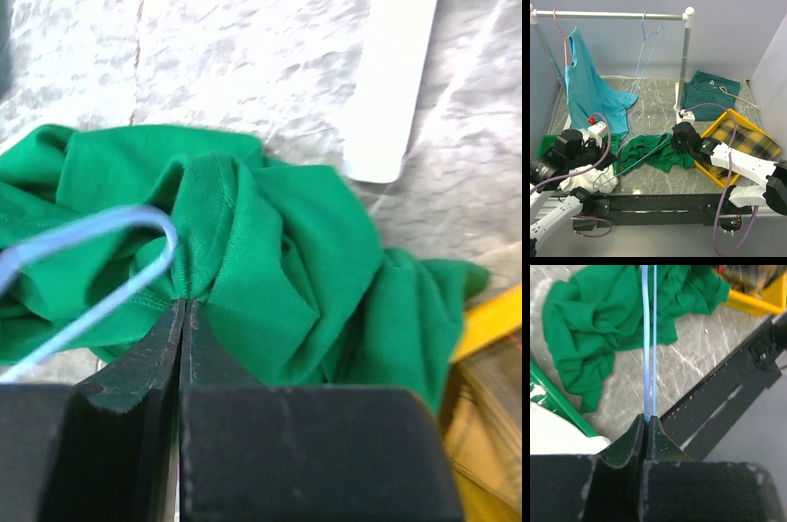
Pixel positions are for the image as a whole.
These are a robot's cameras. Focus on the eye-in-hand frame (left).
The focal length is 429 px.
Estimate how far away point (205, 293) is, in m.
0.15
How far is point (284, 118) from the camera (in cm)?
25.7
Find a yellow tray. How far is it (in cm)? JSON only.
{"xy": [498, 315], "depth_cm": 17.1}
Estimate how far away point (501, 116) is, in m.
0.22
